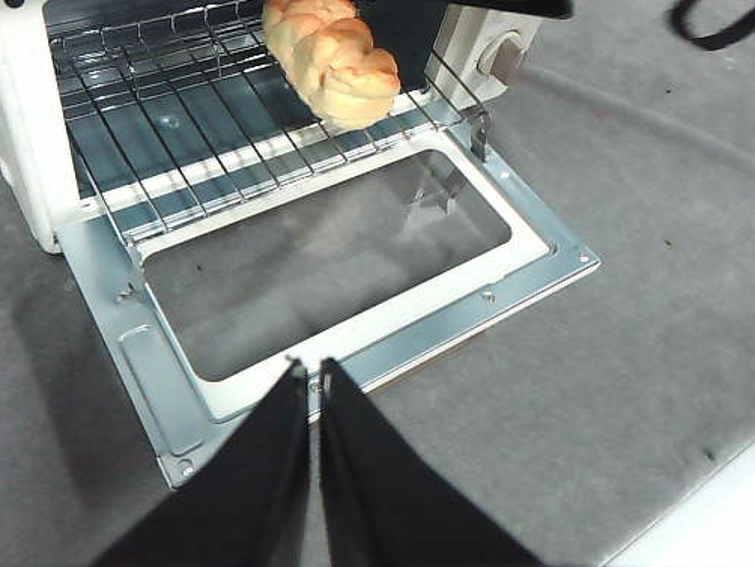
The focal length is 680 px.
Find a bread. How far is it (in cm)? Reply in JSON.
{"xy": [345, 78], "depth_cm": 40.0}
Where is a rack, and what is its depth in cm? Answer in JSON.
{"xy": [202, 90], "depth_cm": 48.7}
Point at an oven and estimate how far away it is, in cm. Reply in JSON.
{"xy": [238, 236], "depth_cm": 45.1}
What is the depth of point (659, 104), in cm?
60.8
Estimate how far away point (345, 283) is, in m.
0.442
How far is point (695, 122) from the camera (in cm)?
59.9
